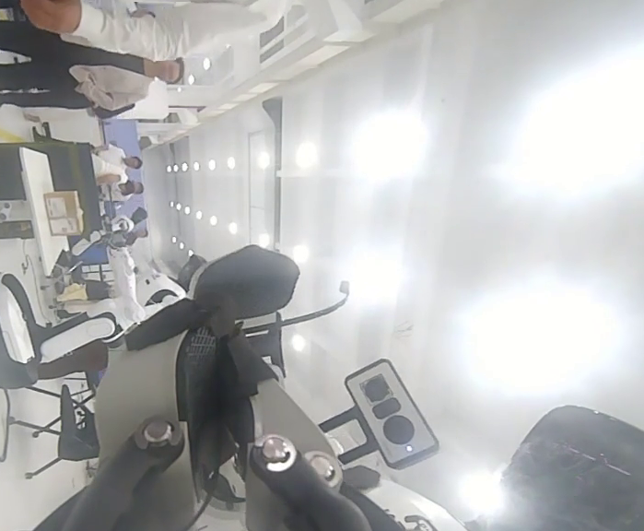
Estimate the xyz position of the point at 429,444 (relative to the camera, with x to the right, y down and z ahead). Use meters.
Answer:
(0.063, 0.111, 0.254)

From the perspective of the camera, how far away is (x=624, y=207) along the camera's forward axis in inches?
148.93

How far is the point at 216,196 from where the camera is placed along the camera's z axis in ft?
22.96

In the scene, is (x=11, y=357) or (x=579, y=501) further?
(x=11, y=357)

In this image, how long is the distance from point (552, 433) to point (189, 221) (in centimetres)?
674.1

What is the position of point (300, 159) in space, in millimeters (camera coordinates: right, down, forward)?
(-399, -1401, 6240)

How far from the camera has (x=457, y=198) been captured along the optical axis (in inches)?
182.65

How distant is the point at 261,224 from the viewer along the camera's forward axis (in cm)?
682.1

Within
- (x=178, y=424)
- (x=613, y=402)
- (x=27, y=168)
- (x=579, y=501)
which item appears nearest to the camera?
(x=178, y=424)

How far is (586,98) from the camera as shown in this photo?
400.9 cm

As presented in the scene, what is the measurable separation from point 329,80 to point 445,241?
264.8cm

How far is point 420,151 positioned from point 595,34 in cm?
144.8

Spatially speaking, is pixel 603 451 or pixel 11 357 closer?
pixel 603 451

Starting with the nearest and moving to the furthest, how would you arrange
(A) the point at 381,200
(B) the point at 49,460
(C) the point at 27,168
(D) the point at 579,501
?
(D) the point at 579,501 < (C) the point at 27,168 < (B) the point at 49,460 < (A) the point at 381,200

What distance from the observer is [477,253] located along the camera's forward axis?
4.47 m

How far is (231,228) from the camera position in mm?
7028

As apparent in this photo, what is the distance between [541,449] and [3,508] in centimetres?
308.9

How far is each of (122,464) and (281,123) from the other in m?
6.88

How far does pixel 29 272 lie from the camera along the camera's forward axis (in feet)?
11.23

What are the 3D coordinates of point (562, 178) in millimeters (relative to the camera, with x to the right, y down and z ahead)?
(1828, -610, 4059)

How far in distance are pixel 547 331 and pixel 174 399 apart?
4.41 metres

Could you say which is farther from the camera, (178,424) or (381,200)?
(381,200)

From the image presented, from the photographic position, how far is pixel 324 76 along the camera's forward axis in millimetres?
5938
